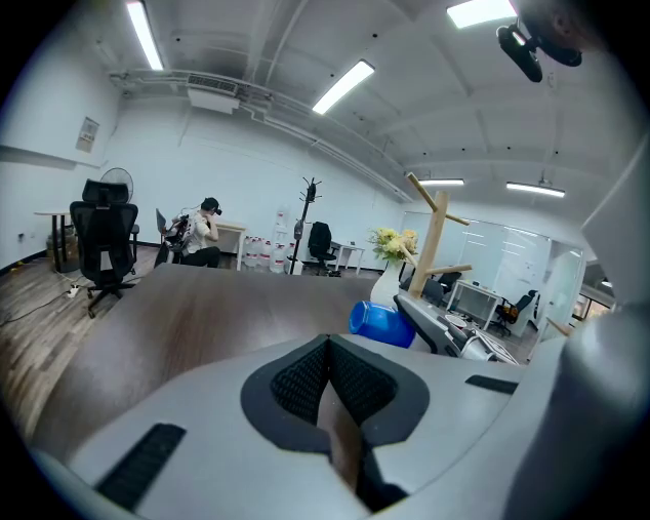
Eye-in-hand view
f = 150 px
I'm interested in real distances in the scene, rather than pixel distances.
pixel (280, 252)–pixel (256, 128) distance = 261 centimetres
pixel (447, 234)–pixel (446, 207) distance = 487 centimetres
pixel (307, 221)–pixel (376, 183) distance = 254 centimetres
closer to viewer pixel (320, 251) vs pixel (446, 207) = pixel (446, 207)
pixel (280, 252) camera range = 279 centimetres
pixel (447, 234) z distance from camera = 371 centimetres
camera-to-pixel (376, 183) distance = 427 centimetres
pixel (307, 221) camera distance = 352 centimetres
